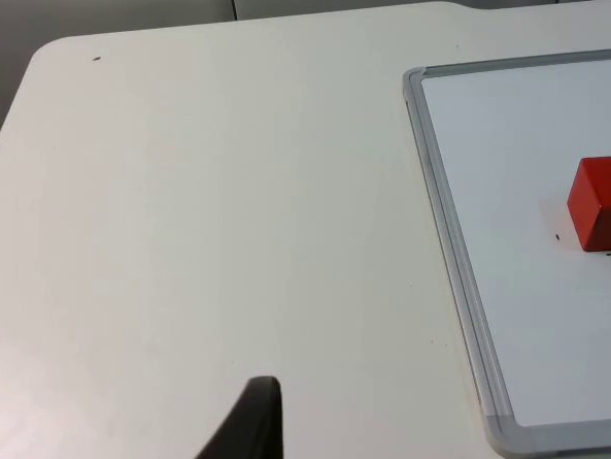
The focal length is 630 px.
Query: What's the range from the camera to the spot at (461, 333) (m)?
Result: 0.438 m
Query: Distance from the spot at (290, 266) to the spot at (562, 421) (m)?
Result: 0.217 m
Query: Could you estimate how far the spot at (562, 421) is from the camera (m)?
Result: 0.388 m
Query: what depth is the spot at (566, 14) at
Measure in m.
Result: 0.697 m
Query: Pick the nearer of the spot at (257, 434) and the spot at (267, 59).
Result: the spot at (257, 434)
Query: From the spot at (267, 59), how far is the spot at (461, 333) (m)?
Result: 0.384 m
